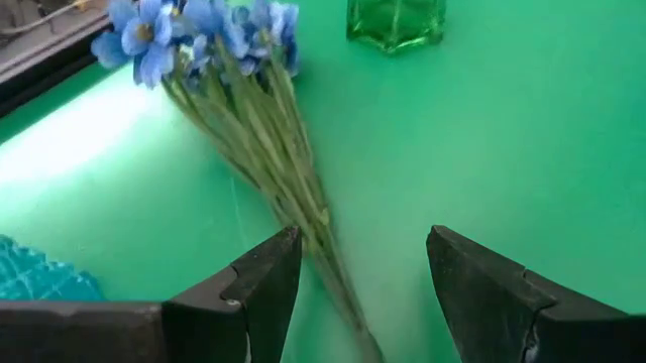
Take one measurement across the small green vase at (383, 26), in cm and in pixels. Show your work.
Real span ≈ 5.4 cm
Edge pixels: (347, 26), (443, 26)
Span in the image = 443 - 347 = 96 px
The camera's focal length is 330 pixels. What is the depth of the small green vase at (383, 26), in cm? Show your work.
Distance = focal length · real span / span in the image = 330 · 5.4 / 96 = 18.6 cm
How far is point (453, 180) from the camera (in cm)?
13.6
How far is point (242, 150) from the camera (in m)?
0.143
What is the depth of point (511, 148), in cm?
14.2
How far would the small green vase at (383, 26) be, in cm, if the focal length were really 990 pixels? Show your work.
Distance = focal length · real span / span in the image = 990 · 5.4 / 96 = 55.7 cm
